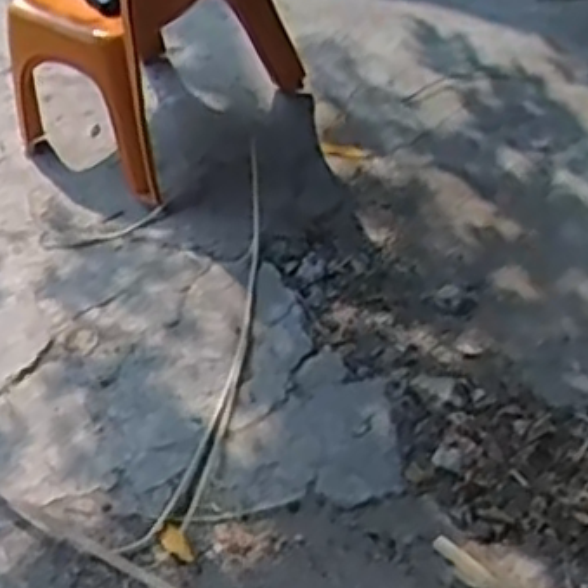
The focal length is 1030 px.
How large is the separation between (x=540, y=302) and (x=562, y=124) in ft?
1.71

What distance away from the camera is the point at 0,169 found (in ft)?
5.27

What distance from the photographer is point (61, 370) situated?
4.087 ft

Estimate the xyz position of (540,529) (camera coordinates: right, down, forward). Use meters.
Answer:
(0.253, 0.243, 1.080)

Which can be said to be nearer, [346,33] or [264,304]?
[264,304]

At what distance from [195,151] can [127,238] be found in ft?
0.84

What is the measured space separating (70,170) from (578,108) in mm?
887

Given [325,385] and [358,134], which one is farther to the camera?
[358,134]

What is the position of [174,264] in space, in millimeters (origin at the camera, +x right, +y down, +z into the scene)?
(-161, -40, 1375)

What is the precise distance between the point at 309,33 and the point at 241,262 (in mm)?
831

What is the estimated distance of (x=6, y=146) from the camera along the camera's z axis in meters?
1.65

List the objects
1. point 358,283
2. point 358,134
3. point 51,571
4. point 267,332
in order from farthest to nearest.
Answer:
point 358,134, point 358,283, point 267,332, point 51,571

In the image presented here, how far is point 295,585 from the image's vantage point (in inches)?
39.85

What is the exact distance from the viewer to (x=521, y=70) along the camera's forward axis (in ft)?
6.39

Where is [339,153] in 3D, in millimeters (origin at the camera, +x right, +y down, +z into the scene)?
(69, -215, 1585)

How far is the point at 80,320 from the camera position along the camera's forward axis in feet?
4.30

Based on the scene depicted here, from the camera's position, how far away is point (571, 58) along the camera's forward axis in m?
2.06

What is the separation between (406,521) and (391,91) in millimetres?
927

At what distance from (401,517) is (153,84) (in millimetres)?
1012

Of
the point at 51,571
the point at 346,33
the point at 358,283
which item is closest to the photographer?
the point at 51,571

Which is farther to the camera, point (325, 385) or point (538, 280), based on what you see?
point (538, 280)

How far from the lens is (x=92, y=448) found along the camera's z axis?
3.718ft

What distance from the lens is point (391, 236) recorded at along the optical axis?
146.3 cm
